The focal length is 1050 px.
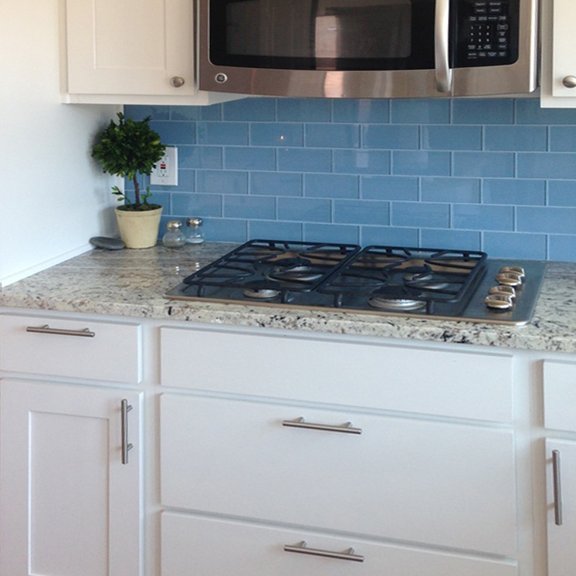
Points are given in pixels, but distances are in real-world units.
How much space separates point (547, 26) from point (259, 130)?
0.87 meters

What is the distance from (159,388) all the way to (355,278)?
1.75 feet

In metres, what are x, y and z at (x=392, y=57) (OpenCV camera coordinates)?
(0.24, -0.52, 2.39)

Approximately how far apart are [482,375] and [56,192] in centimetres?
122

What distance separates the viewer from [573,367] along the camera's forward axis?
6.79 ft

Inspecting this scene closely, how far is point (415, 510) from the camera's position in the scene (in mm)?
2218

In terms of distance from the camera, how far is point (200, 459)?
7.74ft

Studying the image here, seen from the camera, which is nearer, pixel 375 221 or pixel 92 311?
pixel 92 311

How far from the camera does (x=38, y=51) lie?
2.58 m

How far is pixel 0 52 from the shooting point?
2.41 metres

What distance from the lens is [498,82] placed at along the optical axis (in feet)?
7.65

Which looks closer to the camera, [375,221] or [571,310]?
[571,310]

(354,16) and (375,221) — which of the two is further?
(375,221)

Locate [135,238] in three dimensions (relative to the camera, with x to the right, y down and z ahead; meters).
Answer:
(-0.42, -0.13, 2.89)

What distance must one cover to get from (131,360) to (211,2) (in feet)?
2.85

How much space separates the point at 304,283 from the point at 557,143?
763 mm

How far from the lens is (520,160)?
2.69 meters

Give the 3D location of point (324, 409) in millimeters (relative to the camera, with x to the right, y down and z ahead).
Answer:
(79, 261, 2260)

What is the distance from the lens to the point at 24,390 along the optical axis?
2.45 m

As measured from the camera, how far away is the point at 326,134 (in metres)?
2.84

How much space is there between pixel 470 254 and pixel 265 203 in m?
0.60
